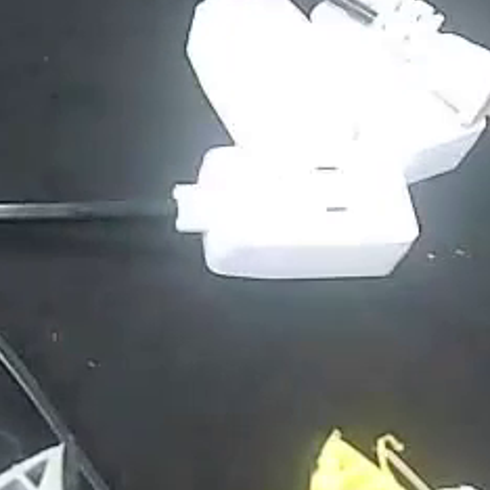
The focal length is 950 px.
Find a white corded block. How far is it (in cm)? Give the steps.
Pixel: (273, 218)
Opposite edges: (179, 212), (413, 212)
Span in the image = 413 - 179 = 234 px
Real span ≈ 5.6 cm
Depth = focal length * real span / span in the image = 950 * 5.6 / 234 = 22.7 cm
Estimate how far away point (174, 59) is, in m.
0.262
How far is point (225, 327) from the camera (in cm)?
22.5
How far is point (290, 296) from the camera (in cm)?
23.3
